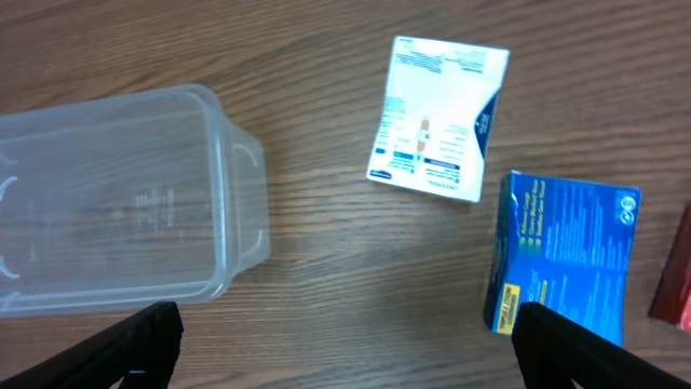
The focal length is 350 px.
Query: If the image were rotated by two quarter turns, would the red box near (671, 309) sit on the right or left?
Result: left
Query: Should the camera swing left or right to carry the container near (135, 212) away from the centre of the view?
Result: right
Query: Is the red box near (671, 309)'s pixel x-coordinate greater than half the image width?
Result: yes
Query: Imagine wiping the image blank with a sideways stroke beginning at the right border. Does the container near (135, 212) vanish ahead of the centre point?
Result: no
